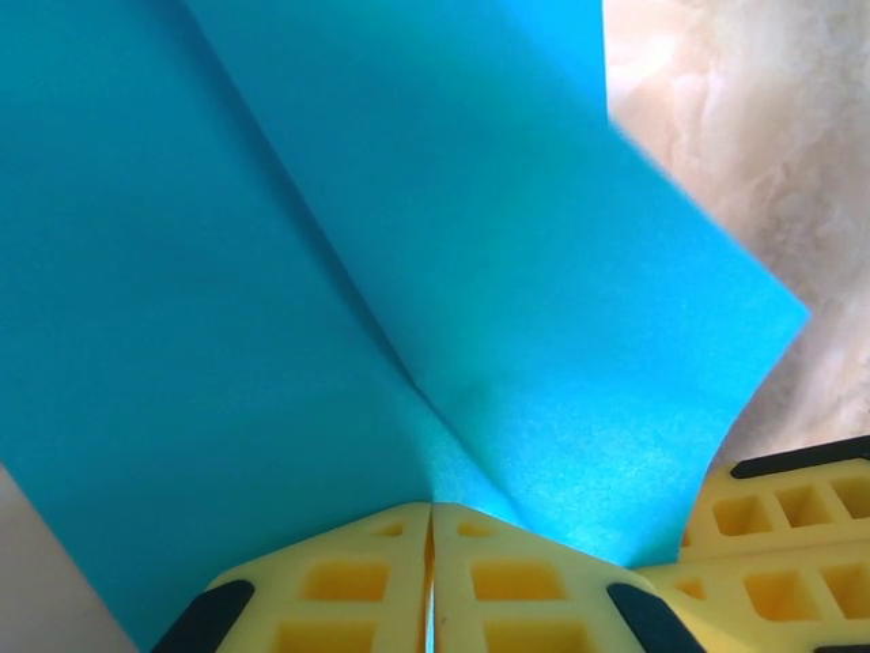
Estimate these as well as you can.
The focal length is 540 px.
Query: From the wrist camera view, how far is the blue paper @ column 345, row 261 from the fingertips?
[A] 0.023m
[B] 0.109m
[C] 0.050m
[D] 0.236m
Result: C
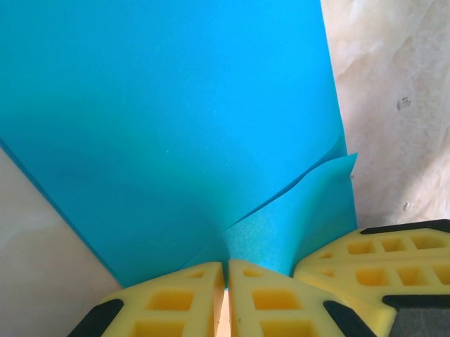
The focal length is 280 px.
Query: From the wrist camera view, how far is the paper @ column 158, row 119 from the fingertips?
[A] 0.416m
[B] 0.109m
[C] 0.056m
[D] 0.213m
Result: C
